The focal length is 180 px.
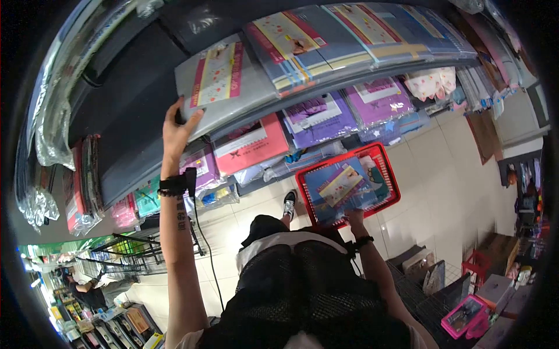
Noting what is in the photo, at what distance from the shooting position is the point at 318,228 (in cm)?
81.6

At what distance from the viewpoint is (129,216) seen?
2.276 ft

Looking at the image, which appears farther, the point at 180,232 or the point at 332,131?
the point at 332,131

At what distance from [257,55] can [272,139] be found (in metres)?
0.331

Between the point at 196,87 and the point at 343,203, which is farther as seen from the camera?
the point at 343,203

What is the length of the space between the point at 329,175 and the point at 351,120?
28.8cm

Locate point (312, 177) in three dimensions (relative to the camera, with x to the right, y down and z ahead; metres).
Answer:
(0.142, 0.008, 0.847)

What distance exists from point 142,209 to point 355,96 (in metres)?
1.134

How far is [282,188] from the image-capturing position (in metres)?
1.545

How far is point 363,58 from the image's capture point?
315 millimetres

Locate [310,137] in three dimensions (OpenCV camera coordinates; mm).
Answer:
(103, -141, 646)

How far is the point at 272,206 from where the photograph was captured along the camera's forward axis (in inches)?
59.75

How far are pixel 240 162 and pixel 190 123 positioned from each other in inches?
11.97

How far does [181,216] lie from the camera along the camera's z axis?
1.183 ft

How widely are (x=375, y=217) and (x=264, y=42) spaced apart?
153.6 cm

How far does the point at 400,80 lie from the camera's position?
27.30 inches

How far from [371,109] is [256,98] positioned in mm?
487

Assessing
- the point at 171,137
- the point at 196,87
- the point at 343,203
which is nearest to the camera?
the point at 171,137

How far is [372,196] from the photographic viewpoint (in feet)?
2.491

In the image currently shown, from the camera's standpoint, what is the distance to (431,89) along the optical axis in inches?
22.51

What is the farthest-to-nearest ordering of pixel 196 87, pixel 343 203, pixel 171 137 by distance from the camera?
pixel 343 203
pixel 196 87
pixel 171 137

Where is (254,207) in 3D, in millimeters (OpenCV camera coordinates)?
(-255, 285, 1569)

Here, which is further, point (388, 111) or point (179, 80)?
point (388, 111)
